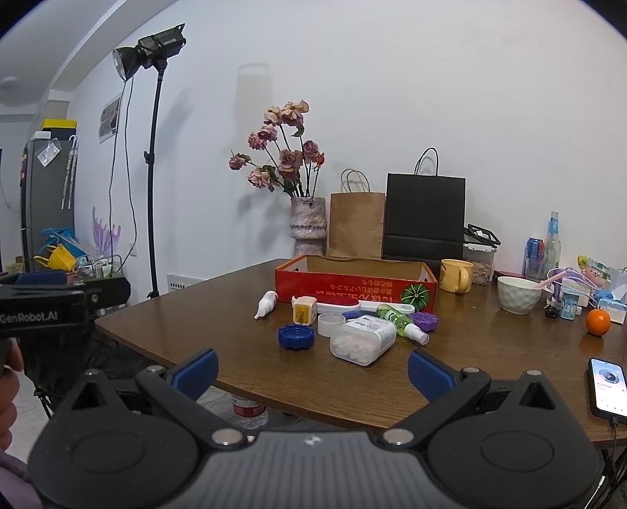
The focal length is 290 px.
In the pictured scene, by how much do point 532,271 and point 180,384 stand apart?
97.1 cm

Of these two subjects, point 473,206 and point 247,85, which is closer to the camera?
point 473,206

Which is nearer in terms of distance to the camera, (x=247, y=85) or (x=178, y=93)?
(x=247, y=85)

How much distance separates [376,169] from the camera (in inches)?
37.89

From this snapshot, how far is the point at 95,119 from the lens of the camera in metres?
1.647

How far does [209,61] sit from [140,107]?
64.8 centimetres

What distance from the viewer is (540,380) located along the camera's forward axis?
69mm

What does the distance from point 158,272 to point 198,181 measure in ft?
2.061

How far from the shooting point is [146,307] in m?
0.561

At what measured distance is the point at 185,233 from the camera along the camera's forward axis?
1401 mm

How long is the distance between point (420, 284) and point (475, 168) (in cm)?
58.7

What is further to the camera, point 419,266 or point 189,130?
point 189,130

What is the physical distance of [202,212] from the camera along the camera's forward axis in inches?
52.14

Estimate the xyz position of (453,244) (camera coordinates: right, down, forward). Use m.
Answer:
(0.417, -0.114, 0.806)

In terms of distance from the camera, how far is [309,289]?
0.590m

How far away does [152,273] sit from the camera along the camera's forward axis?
1.066 metres

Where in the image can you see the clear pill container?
(363, 339)

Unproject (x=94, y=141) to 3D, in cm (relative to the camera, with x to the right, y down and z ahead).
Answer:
(-183.8, -117.9, 168.8)
